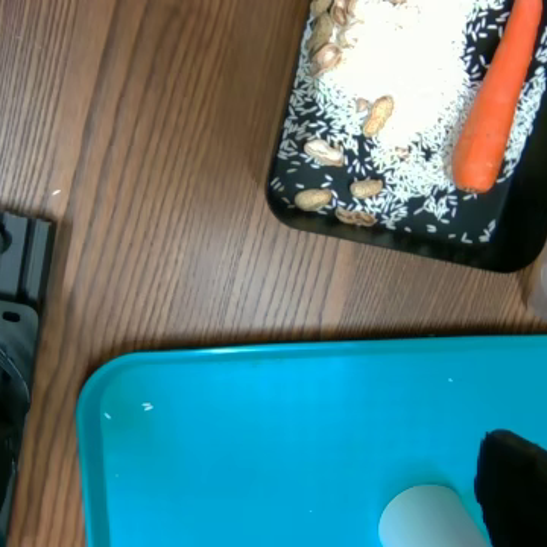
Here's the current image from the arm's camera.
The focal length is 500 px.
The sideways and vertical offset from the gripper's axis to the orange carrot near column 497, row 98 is 6.3 inches right and 1.4 inches up.
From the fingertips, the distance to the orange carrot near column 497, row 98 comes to 11.9 inches.
